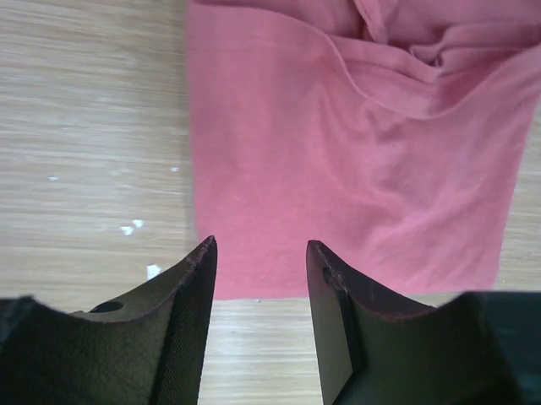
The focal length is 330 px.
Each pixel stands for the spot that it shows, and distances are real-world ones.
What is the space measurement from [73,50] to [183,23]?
66 millimetres

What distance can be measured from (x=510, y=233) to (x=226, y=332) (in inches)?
10.52

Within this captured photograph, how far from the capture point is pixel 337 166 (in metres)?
0.234

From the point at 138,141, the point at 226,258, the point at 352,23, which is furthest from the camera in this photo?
the point at 226,258

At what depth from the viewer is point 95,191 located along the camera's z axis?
23.0cm

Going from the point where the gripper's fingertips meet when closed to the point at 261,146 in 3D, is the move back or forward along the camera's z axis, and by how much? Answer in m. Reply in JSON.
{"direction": "forward", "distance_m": 0.078}

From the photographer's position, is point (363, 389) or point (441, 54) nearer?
point (363, 389)

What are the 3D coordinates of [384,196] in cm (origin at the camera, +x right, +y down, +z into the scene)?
(8.0, -0.6, 23.6)

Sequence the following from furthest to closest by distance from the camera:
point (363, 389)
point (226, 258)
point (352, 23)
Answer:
1. point (226, 258)
2. point (352, 23)
3. point (363, 389)

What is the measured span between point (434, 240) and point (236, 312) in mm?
175

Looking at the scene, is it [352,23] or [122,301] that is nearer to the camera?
[122,301]

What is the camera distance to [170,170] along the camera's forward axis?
0.755 ft

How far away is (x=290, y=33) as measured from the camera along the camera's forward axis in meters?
0.200

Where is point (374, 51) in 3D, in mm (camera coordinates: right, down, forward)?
(63, -93, 199)

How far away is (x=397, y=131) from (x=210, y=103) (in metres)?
0.129

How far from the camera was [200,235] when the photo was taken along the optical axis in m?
0.236

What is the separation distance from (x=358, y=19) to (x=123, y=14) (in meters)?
0.137

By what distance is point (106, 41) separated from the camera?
19.2 cm

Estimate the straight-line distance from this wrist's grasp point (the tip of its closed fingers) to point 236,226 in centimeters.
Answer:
9.2

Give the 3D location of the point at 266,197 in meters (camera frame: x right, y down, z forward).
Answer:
(-0.003, -0.005, 0.238)

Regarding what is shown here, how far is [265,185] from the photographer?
0.235 metres

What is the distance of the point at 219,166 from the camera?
0.746ft

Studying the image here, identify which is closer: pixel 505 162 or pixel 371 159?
pixel 371 159

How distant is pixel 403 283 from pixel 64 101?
0.886ft

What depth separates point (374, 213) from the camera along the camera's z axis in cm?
24.3

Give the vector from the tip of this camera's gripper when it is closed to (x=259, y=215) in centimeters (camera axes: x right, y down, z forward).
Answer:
(-0.5, -1.0, 9.1)

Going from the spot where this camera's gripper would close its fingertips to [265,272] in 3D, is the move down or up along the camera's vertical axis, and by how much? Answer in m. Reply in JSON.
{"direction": "down", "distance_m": 0.034}
